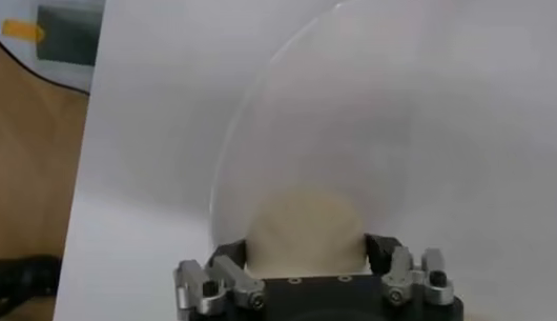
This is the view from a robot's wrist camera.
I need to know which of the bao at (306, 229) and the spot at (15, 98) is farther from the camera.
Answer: the spot at (15, 98)
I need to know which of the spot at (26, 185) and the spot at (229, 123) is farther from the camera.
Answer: the spot at (26, 185)
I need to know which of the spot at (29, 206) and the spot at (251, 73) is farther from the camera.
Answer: the spot at (29, 206)
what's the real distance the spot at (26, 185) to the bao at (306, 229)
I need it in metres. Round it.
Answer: 1.09 m
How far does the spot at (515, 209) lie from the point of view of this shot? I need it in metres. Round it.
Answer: 0.23 m
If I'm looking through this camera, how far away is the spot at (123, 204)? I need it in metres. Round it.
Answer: 0.25 m
